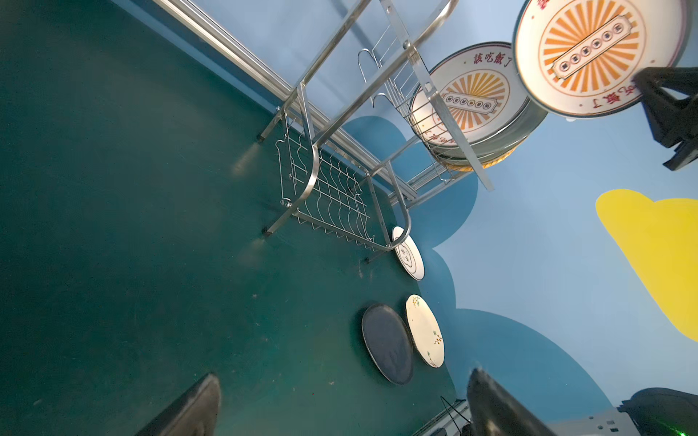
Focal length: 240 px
how far away is pixel 381,29 from pixel 486,119
Give it in mm. Answer in JSON.
Answer: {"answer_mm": 309}
How much farther from the viewer is pixel 356,313 than pixel 261,386? Give it in mm. Answer in JSON.
Answer: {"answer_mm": 204}
Figure out whether pixel 616,280 or pixel 245,179 is nearer the camera. Answer in JSON.
Answer: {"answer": "pixel 245,179"}
Please tell me the depth of pixel 381,29 as seen from the camera. Give it in mm. Answer in JSON.
Answer: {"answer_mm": 523}
From the camera, how far is pixel 424,180? Give it in mm. Answer in JSON.
Answer: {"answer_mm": 944}
How much distance lies between pixel 245,179 and pixel 261,386, point to point? Give it in mm. Answer in JSON.
Answer: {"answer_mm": 309}
